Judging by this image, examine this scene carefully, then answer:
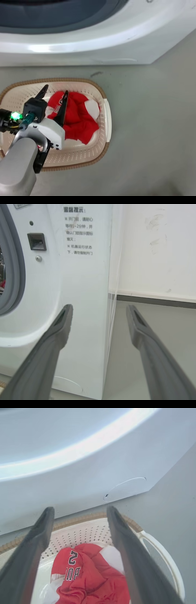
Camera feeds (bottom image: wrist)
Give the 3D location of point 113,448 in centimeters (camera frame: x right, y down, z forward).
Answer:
(2.1, -8.0, 18.7)

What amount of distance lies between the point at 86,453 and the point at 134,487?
21.4 centimetres

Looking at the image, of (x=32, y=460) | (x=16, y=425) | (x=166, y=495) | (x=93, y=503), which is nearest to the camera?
(x=16, y=425)

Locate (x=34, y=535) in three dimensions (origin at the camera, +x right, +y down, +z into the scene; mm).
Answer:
(-39, 18, 80)

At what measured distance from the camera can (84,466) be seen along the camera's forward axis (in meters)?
0.20

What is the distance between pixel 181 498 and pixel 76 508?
1.157 feet

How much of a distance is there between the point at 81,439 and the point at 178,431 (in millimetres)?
148

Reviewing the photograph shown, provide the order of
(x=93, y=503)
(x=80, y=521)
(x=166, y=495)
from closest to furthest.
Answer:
(x=80, y=521) → (x=93, y=503) → (x=166, y=495)

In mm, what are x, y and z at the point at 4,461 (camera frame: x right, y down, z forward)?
(-118, -57, 158)

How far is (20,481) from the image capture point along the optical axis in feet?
0.58

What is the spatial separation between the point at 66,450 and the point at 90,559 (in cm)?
23.2

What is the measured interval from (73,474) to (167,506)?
0.36 metres

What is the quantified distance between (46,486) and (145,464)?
0.19m

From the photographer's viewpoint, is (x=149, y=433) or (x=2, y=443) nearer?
(x=2, y=443)

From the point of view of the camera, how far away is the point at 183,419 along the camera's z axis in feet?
0.61

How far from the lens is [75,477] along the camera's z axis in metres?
0.22

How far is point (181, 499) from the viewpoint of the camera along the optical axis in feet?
1.55

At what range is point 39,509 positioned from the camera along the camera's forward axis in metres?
0.28

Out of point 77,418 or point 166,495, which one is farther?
point 166,495

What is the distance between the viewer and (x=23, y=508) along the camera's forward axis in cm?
25.0

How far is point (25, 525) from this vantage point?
1.088ft

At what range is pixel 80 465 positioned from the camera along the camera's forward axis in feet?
0.64

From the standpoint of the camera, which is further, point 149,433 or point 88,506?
point 88,506
